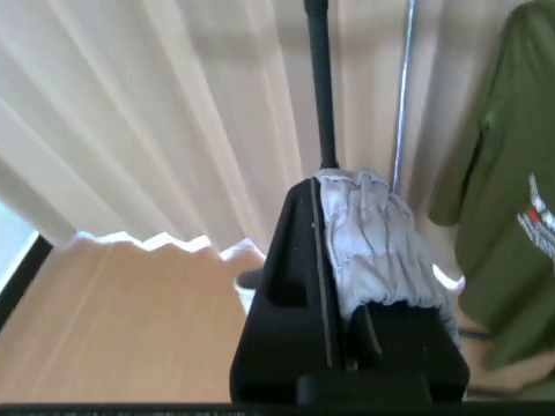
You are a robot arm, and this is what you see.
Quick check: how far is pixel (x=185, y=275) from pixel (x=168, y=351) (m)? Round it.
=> 0.3 m
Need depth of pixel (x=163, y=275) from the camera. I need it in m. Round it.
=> 1.5 m
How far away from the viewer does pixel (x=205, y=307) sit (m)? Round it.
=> 1.4 m
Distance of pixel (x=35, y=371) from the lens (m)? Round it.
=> 1.4 m
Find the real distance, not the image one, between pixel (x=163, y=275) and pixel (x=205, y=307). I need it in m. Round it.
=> 0.2 m
